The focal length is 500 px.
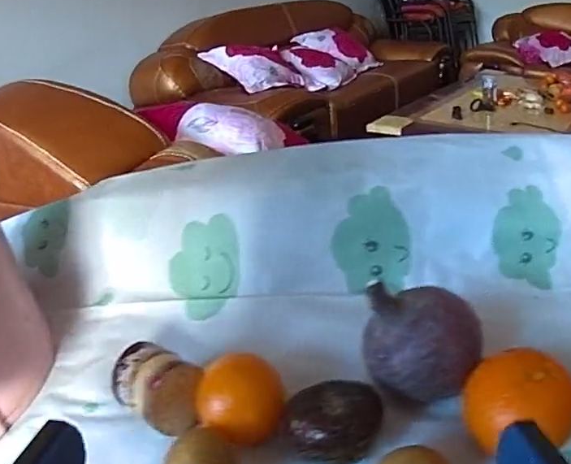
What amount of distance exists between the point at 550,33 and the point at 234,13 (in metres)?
2.231

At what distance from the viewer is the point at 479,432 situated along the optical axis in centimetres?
15.7

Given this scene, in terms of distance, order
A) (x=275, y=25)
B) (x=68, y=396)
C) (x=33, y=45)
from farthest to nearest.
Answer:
(x=275, y=25) > (x=33, y=45) > (x=68, y=396)

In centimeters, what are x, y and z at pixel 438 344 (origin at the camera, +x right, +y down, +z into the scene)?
(5.6, 4.0, 17.4)

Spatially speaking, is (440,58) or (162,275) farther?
(440,58)

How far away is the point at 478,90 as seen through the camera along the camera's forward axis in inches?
77.18

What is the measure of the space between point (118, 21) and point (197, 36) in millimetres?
430

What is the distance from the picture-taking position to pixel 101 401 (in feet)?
0.708

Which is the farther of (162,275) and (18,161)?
(18,161)

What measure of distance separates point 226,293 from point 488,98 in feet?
5.961

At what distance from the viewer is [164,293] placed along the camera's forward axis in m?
0.286

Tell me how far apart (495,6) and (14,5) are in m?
3.652

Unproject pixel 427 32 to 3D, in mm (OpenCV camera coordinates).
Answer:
(1127, -1621, 3667)

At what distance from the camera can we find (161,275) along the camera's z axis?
0.287 m

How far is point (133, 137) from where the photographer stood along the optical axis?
1074mm

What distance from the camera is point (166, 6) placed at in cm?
254.5

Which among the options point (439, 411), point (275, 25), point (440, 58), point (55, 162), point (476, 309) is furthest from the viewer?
point (440, 58)

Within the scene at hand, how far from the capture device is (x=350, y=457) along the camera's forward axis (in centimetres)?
16.4

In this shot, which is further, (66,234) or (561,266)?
(66,234)

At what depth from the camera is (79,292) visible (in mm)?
292

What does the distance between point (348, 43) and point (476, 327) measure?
10.098ft

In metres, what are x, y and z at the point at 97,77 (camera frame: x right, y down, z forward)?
(-0.947, -0.799, 2.315)

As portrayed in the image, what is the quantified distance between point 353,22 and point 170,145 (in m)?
2.825
